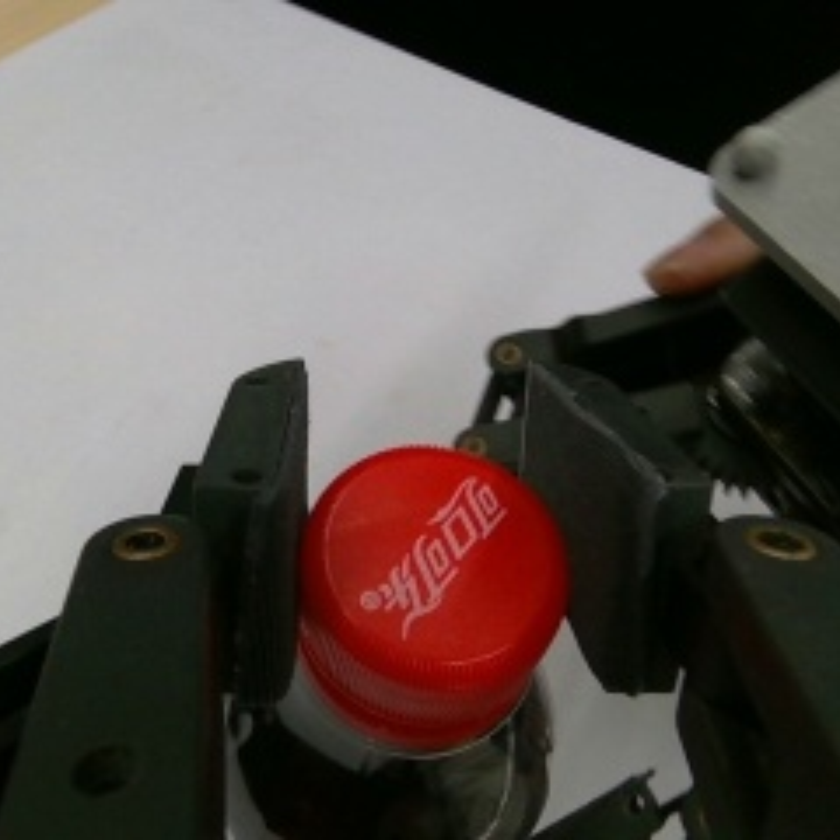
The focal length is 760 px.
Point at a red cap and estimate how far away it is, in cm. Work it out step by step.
Location: (432, 551)
Opposite edges: (302, 600), (565, 600)
Size in pixels = 565 - 302 = 263 px
True size ~ 3.1 cm
Distance from the camera = focal length * true size / size in pixels = 760 * 3.1 / 263 = 9.0 cm
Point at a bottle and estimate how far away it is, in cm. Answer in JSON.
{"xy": [439, 663], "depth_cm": 8.4}
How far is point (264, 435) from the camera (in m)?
0.092
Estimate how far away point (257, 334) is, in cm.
34.1
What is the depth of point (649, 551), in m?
0.082
